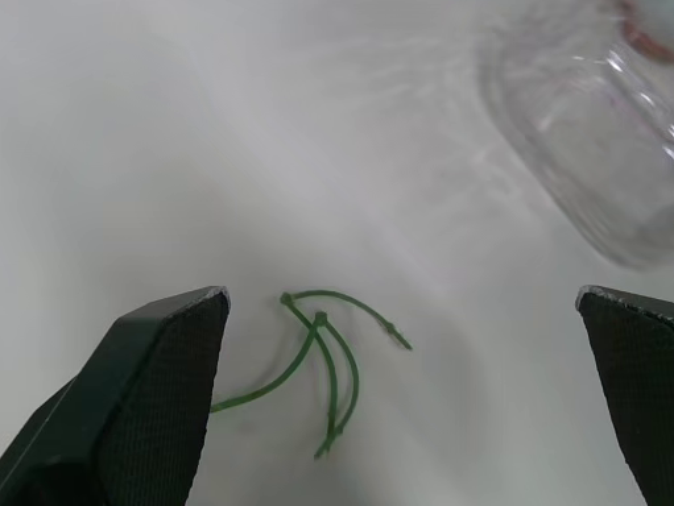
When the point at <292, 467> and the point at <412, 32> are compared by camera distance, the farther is the point at <412, 32>.
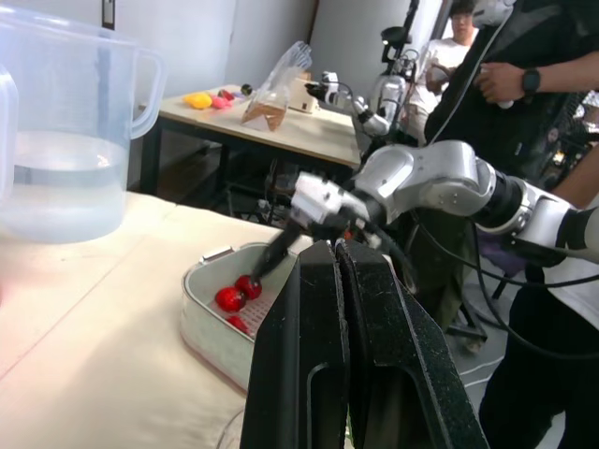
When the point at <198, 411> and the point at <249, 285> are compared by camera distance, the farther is the point at <249, 285>.
